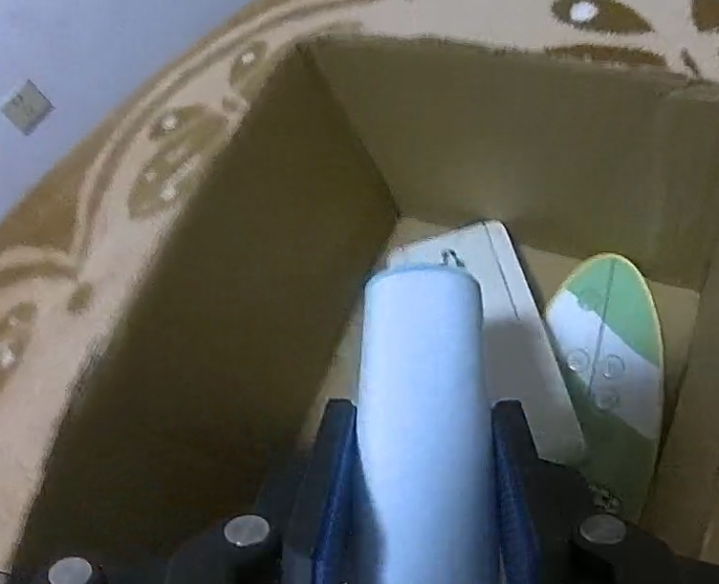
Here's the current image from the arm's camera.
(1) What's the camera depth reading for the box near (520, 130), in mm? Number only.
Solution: 170
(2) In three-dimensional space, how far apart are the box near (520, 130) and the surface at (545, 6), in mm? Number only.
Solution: 182
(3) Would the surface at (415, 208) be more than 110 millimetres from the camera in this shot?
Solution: Yes.
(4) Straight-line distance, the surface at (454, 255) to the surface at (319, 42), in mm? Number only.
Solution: 95
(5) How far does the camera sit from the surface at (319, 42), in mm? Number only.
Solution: 174
